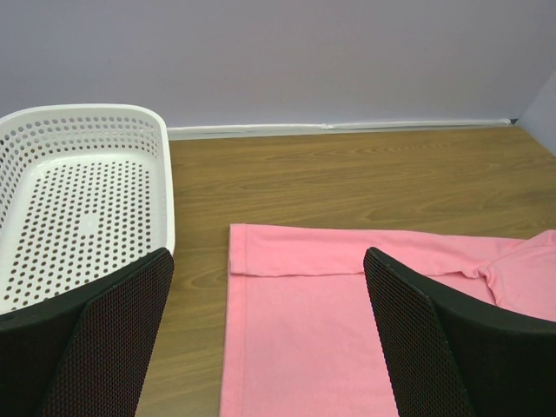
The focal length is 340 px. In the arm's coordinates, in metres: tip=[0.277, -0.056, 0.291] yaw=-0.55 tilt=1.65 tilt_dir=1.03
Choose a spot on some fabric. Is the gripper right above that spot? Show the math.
Fabric: pixel (304, 356)
Spot straight below the gripper: (240, 413)
Offset right in the image ≈ 0.072 m
Offset up in the image ≈ 0.063 m
Image right, in the arm's axes = (cos(yaw), sin(yaw)) = (cos(-0.55), sin(-0.55)) = (0.853, -0.523)
Image up, in the arm's axes = (-sin(yaw), cos(yaw)) = (0.523, 0.853)
Move = offset right × image right + offset up × image up = 0.072 × (0.853, -0.523) + 0.063 × (0.523, 0.853) = (0.094, 0.016) m
New position = tip + move = (0.277, -0.056) + (0.094, 0.016) = (0.371, -0.040) m
Distance to move = √(0.094² + 0.016²) = 0.095 m
Lined up (within 0.02 m)? 0.095 ≥ 0.02, so no
